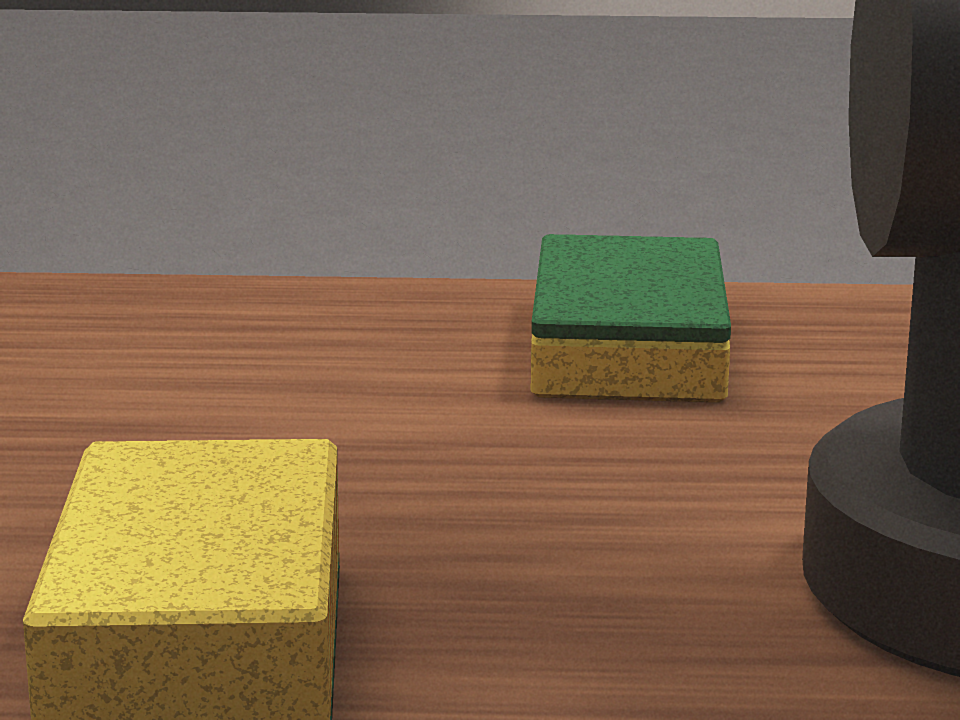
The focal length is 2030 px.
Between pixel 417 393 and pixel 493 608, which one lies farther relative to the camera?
pixel 417 393

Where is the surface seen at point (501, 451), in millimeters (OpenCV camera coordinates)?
(6, 27, 587)

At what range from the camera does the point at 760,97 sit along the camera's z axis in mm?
4087

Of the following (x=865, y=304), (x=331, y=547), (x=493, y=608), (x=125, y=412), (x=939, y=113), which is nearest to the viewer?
(x=939, y=113)

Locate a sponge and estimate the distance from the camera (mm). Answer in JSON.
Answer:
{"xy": [630, 319], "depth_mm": 618}

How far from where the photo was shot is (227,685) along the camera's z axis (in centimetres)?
41.9

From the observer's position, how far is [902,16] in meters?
0.431

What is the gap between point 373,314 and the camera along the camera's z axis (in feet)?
2.303

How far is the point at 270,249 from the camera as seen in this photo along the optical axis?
3.091 m

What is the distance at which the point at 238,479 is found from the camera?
478 millimetres

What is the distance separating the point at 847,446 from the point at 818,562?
0.103 feet

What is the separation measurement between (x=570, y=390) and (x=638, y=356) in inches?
0.93

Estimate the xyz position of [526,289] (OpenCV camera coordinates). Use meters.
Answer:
(0.017, -0.025, 0.729)

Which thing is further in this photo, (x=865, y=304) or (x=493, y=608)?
(x=865, y=304)

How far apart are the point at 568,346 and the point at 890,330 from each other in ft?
0.434

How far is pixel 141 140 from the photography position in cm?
372.9

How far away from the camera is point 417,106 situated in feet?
13.118

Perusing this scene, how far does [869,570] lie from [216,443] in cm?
16.0
